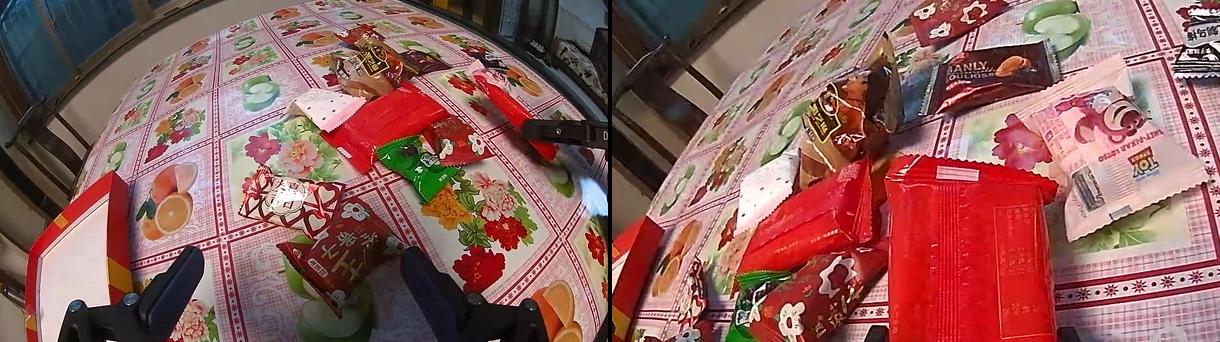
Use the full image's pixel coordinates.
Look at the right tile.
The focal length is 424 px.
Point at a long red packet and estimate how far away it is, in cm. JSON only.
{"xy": [968, 302], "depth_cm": 11.6}
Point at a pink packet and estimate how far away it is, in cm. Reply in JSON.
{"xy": [1114, 144], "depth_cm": 13.8}
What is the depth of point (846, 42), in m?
0.442
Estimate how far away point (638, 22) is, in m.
1.518
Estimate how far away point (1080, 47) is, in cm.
21.8
